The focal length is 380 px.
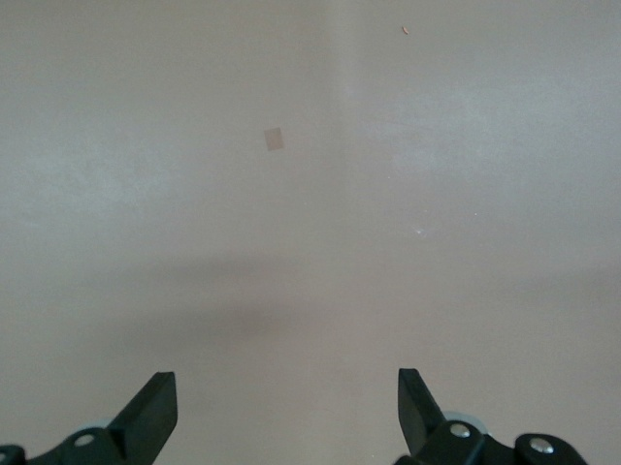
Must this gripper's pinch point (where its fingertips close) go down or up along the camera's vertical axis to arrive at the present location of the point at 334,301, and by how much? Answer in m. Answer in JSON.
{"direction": "down", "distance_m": 0.035}

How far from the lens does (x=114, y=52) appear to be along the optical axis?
0.527m

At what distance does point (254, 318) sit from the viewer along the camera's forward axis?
0.571 m

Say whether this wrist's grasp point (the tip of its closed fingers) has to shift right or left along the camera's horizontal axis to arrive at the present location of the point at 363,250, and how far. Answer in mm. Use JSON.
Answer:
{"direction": "right", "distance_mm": 83}

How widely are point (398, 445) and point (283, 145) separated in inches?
19.41

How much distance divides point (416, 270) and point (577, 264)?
0.230 metres

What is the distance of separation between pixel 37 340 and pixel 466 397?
0.678 meters

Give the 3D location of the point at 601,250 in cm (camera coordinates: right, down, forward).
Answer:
(41.0, 2.0, 53.1)

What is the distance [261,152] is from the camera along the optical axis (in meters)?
0.536

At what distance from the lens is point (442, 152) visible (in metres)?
0.524

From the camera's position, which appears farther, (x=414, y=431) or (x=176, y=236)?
(x=176, y=236)

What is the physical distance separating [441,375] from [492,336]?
3.74 inches

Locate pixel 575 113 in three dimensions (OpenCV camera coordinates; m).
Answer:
(0.358, -0.168, 0.508)

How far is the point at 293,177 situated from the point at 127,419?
447 mm

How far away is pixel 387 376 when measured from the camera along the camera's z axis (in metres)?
0.573

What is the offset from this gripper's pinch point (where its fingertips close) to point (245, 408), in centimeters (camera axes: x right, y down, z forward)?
(-9.8, 21.0, 42.8)

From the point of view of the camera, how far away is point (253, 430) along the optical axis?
1.958 ft

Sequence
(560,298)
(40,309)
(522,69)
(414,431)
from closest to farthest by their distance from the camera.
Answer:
(414,431) < (522,69) < (560,298) < (40,309)

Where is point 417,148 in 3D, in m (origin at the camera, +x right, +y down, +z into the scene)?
(0.146, -0.123, 0.525)

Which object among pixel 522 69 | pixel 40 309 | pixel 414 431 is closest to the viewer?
pixel 414 431

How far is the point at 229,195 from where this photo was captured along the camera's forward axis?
0.547 meters

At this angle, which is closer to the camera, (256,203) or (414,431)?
(414,431)

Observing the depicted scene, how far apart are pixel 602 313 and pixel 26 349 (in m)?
0.883

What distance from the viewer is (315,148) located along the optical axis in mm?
532

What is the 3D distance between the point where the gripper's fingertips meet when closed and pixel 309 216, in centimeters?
39.2

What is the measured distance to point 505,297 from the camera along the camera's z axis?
54.7 cm

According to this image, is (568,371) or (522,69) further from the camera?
(568,371)
